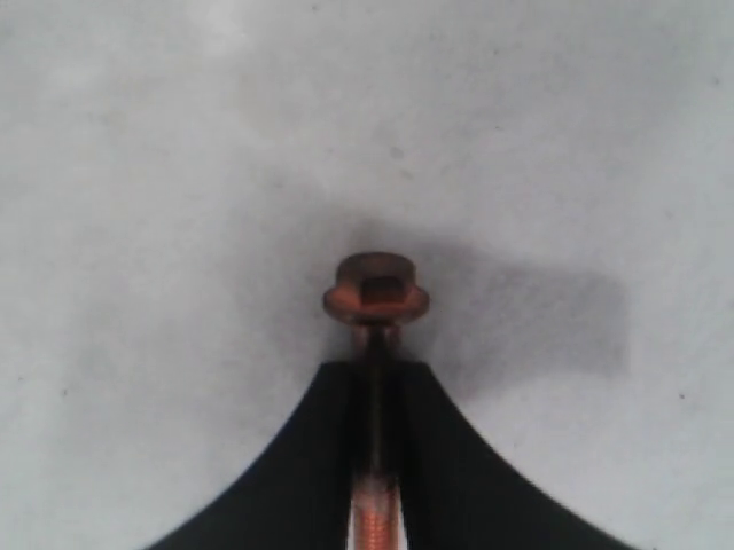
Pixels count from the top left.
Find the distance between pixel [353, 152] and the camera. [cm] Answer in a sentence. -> The distance from the camera to pixel [353, 152] is 11.4 centimetres.
